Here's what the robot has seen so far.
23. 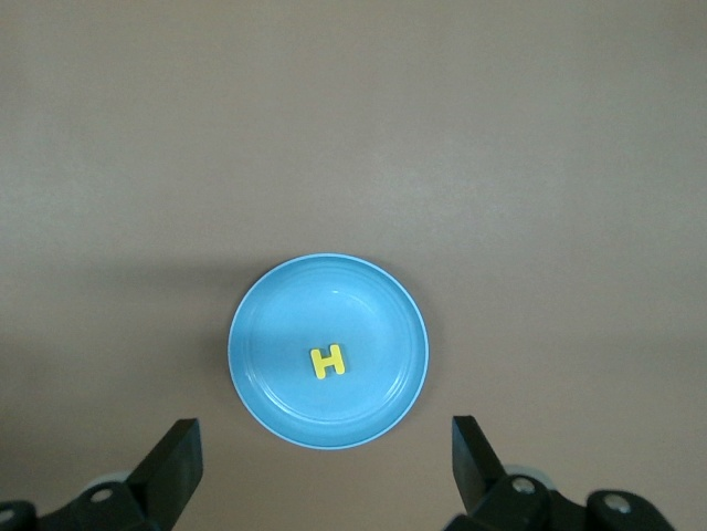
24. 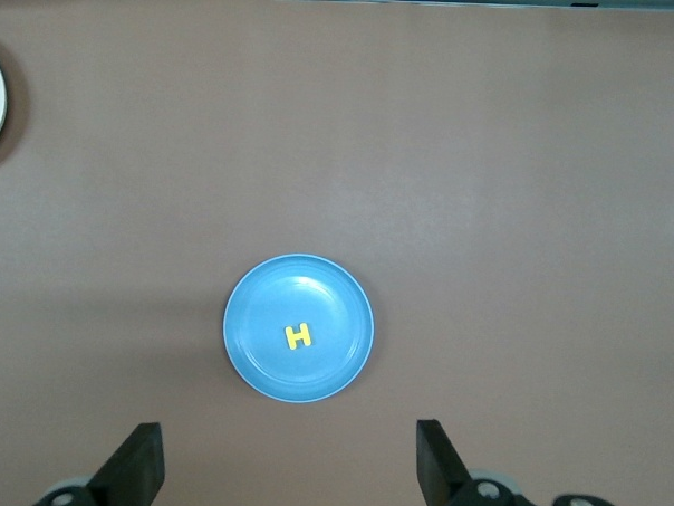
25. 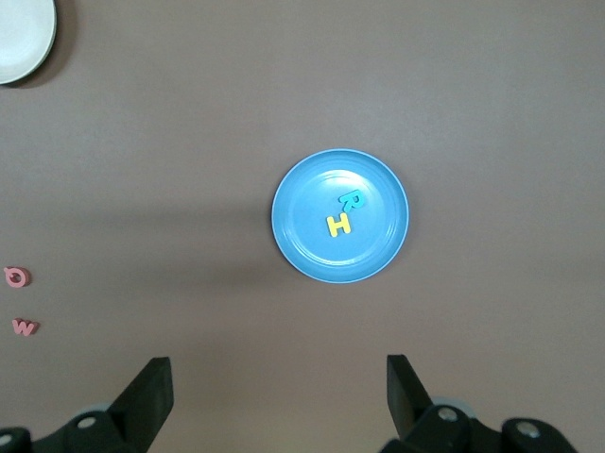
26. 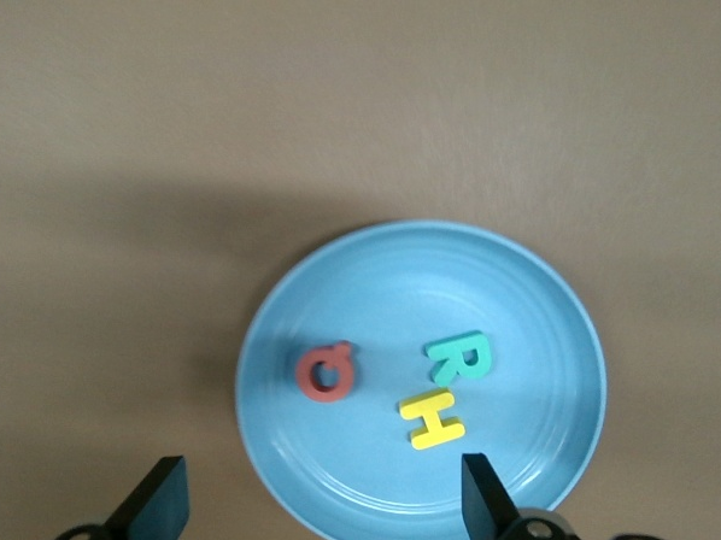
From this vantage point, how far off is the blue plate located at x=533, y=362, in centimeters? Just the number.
26.0
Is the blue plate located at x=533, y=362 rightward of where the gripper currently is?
yes
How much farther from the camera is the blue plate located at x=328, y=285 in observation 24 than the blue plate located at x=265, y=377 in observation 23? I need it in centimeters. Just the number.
14.4
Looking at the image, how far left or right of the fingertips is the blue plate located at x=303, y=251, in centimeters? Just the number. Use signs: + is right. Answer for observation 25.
+1.4
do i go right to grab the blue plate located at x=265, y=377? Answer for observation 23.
no
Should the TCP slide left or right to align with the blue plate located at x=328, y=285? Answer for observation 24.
right
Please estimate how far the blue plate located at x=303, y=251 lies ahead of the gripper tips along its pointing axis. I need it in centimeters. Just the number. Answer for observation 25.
38.9
